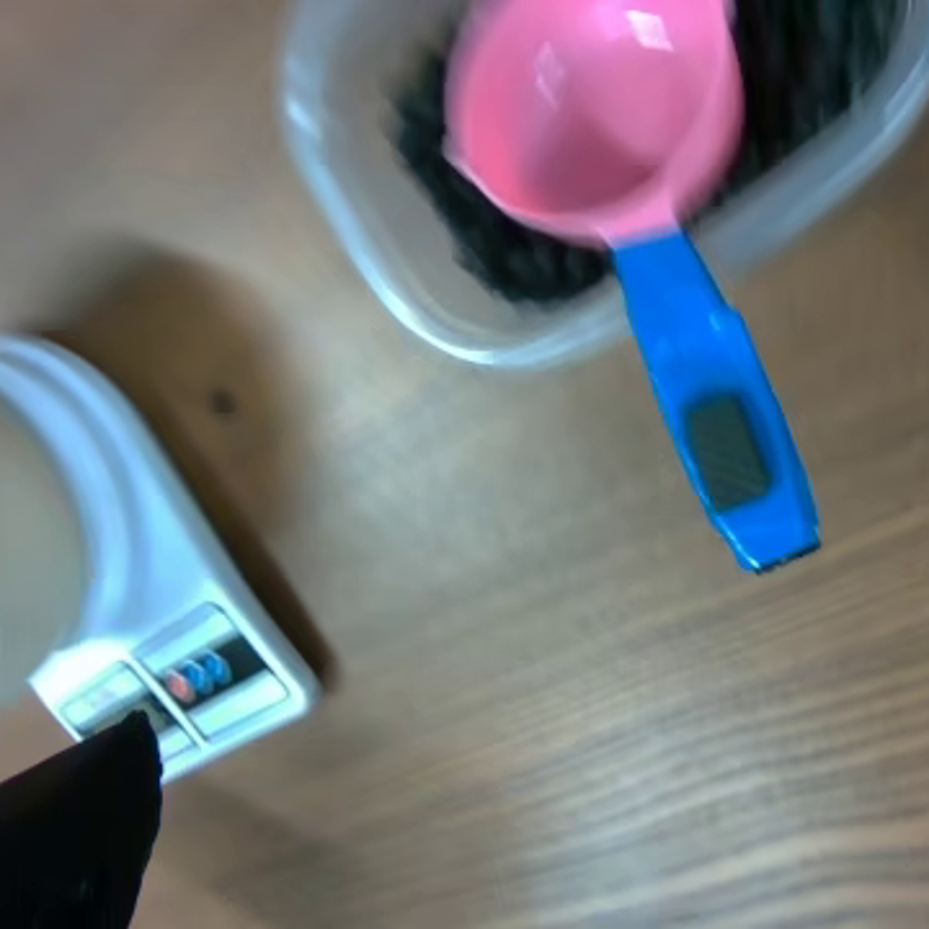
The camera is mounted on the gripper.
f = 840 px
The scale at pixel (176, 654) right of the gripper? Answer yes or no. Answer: no
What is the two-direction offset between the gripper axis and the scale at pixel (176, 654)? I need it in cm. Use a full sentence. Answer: To center the scale at pixel (176, 654) on the tool axis, the gripper moves 18.0 cm left and 16.6 cm down.
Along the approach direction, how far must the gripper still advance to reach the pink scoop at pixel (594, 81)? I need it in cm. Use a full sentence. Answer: The forward offset of the pink scoop at pixel (594, 81) from the gripper's fingertips along the approach axis is 17.7 cm.
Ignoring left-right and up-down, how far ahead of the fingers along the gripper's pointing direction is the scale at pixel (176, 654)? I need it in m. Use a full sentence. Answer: The gripper's remaining advance to be level with the scale at pixel (176, 654) is 0.237 m.
